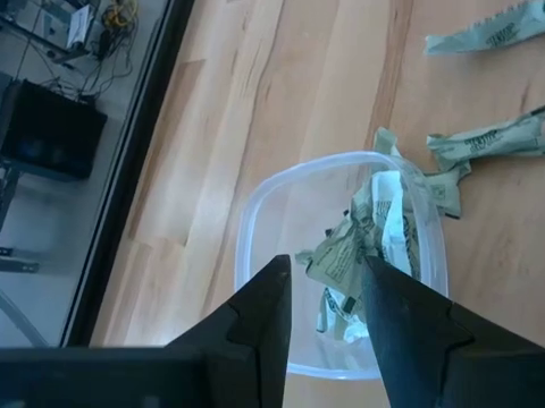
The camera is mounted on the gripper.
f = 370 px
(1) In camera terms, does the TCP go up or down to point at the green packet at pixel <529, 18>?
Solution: up
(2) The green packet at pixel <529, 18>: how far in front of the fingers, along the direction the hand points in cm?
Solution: 8.5
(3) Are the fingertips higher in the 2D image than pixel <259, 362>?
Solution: yes
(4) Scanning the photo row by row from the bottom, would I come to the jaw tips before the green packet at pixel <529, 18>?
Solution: yes
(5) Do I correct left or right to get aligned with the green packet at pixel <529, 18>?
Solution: right
